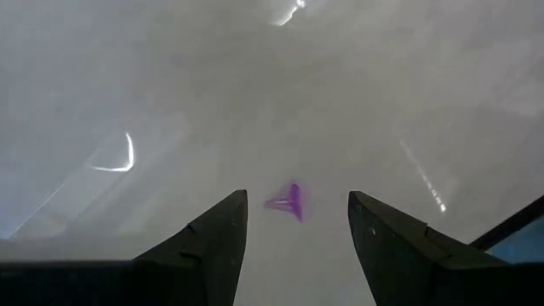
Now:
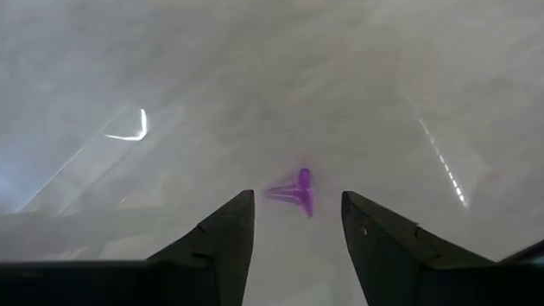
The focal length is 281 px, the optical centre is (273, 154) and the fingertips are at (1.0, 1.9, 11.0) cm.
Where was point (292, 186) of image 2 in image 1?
[283, 199]
